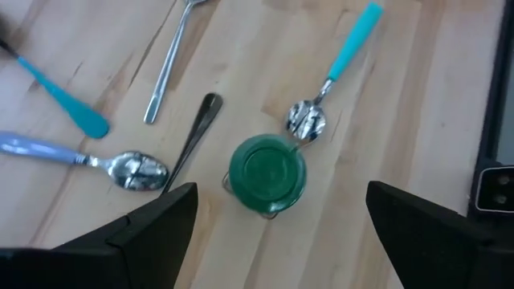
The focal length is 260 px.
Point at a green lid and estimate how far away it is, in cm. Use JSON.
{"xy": [267, 171], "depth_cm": 14.3}
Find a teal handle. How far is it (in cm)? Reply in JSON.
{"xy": [368, 19], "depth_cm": 28.3}
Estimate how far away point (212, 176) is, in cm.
24.6
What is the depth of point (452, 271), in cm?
6.6
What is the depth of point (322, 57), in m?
0.281
